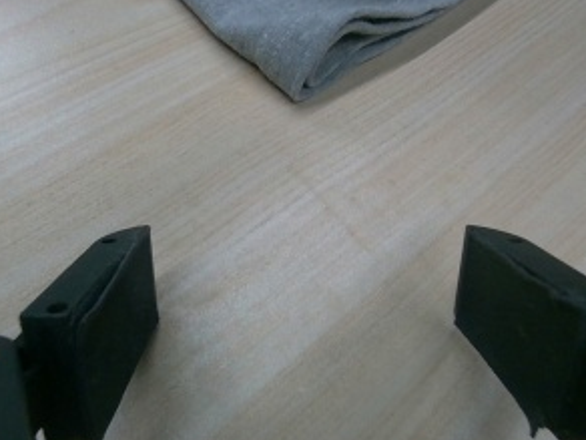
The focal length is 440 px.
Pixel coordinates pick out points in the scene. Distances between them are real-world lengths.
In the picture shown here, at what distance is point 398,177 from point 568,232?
5.1cm

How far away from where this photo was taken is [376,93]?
0.15m

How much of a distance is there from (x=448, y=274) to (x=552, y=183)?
0.05 m

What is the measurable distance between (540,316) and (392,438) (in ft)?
0.15

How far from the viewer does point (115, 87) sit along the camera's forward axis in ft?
0.45

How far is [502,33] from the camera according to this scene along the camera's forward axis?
0.17 meters

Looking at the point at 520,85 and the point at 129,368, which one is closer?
the point at 129,368

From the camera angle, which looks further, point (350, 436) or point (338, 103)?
point (338, 103)

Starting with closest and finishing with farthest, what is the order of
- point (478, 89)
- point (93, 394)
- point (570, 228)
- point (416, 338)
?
point (93, 394) < point (416, 338) < point (570, 228) < point (478, 89)

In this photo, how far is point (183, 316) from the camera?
0.10 meters

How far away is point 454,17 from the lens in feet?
0.57

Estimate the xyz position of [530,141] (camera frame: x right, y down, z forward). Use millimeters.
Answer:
(77, -25, 144)

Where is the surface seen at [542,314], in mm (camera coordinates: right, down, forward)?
(39, 15, 70)

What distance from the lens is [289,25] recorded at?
133 millimetres

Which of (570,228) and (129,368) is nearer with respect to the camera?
(129,368)

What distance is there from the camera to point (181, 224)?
116 millimetres

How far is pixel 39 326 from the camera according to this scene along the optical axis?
0.06 m

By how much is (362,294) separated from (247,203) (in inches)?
1.55

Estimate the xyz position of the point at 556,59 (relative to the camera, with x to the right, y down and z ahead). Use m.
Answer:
(0.098, -0.060, 0.166)

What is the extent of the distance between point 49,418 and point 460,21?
7.23 inches

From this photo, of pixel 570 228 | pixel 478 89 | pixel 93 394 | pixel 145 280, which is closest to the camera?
pixel 93 394

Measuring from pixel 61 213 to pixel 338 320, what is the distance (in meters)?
0.08

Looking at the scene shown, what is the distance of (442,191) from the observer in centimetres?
13.1
